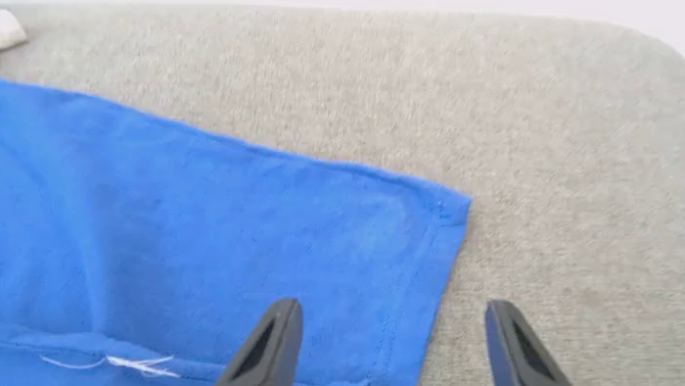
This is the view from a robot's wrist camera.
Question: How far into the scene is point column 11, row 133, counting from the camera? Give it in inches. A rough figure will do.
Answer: I'd estimate 10 in.

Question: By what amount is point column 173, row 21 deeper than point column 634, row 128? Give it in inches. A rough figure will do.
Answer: 3 in, approximately.

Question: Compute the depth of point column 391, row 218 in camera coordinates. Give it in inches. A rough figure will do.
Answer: Maybe 9 in.

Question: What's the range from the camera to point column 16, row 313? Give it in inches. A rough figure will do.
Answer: The depth is 8 in.

